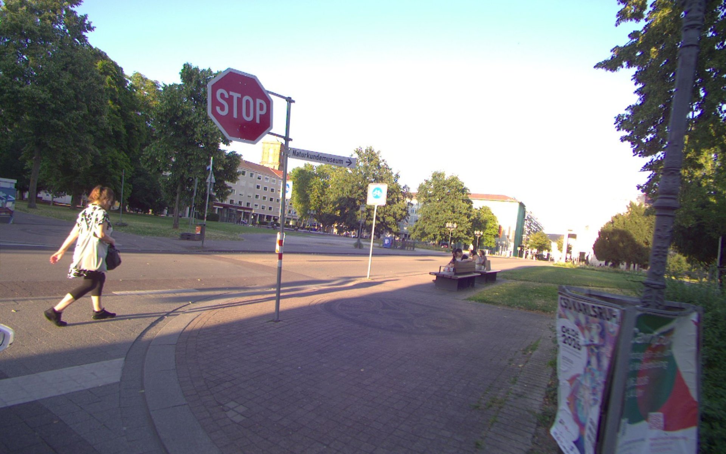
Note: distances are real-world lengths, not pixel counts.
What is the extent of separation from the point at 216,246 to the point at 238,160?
696cm

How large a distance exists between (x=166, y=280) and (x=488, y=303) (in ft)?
24.1

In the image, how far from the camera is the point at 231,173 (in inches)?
858

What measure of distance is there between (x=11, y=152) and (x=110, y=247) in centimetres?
5550

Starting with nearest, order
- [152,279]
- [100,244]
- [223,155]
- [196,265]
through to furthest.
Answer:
[100,244] → [152,279] → [196,265] → [223,155]

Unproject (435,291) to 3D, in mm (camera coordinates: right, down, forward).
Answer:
(1917, 1432, 10125)

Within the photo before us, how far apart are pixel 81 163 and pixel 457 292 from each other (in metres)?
28.4

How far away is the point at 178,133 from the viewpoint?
22292 millimetres

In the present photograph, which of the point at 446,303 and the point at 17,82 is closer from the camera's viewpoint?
the point at 446,303

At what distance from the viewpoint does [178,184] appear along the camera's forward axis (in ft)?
75.2

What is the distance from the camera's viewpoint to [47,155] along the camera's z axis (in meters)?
26.3

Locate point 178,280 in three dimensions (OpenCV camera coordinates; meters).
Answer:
(-4.06, 0.90, 8.13)

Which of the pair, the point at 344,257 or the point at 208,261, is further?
the point at 344,257

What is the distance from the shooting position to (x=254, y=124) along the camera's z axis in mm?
4979

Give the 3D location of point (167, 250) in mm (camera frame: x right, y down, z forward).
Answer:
(-7299, 485, 13799)

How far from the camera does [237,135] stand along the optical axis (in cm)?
483

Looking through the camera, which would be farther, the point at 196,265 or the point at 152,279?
the point at 196,265

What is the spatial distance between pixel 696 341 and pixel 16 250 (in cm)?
1221

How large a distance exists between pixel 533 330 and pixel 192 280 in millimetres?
7090

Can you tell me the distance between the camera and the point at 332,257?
64.0 feet

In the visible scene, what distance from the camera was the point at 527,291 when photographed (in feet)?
37.2

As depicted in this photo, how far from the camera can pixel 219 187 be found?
71.8 ft

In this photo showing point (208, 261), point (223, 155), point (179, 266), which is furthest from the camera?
point (223, 155)
